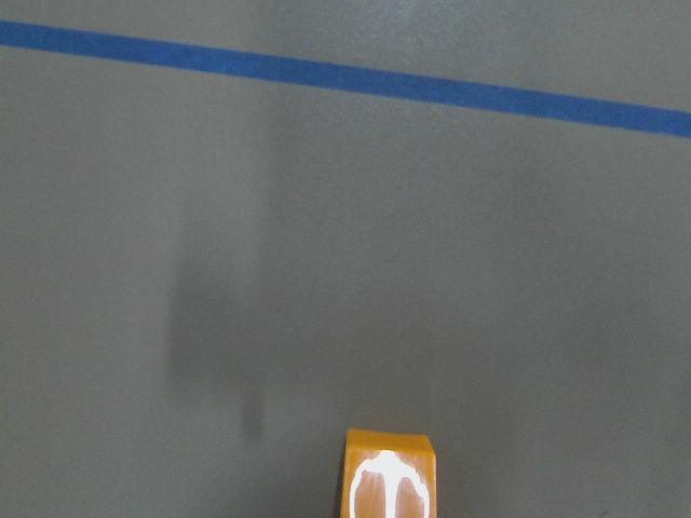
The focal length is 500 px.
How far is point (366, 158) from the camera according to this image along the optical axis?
19.5 cm

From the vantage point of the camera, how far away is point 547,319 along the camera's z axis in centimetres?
19.3

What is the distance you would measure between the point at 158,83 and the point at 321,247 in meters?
0.092

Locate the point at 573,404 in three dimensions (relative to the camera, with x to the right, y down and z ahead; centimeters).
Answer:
(8.7, 5.6, 19.2)

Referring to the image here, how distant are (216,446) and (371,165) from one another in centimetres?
12.5

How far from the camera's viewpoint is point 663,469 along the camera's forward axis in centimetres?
19.0

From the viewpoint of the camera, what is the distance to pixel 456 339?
193mm

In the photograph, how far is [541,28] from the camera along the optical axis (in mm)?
195

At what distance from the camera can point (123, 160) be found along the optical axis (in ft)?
0.647

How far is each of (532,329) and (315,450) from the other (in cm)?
9.6

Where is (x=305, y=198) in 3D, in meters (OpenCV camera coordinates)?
(-0.016, -0.023, 0.196)

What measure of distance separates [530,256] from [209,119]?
136mm

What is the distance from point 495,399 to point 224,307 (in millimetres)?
111

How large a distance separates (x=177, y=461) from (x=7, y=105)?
15.7 centimetres

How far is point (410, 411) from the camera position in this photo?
193mm

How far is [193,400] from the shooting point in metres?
0.194

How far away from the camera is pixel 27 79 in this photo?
19.9 cm

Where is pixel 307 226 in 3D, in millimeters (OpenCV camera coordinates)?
(-16, -12, 195)
